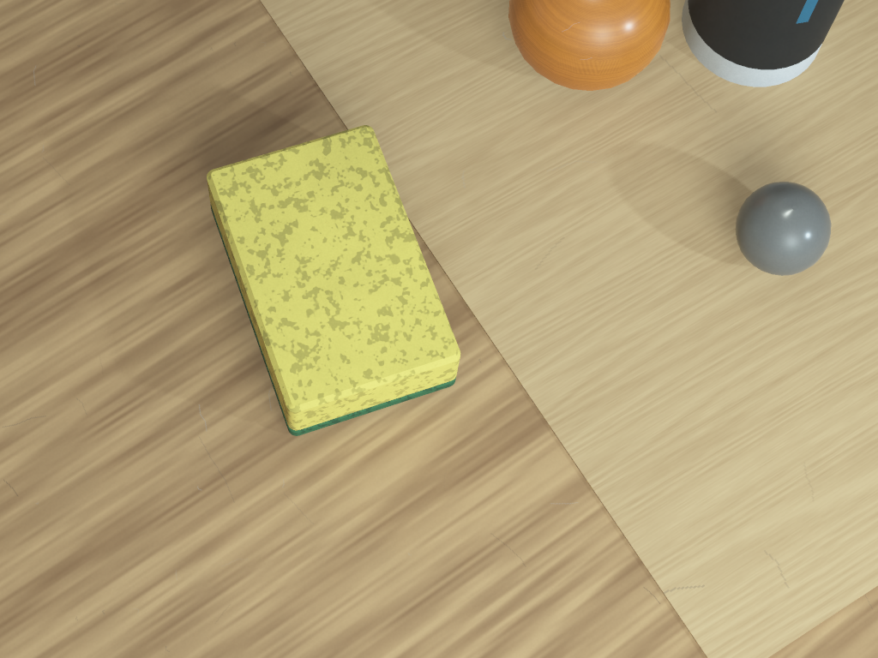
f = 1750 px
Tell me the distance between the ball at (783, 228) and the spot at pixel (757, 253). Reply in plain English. It's about 1.6cm.
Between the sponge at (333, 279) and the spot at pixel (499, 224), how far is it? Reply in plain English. Estimated: 8.6cm.
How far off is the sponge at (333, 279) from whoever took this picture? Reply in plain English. The depth is 68.7cm.
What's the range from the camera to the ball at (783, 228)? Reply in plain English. Depth: 70.2cm.
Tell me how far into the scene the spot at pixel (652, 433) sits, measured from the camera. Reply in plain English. It's 70.5cm away.
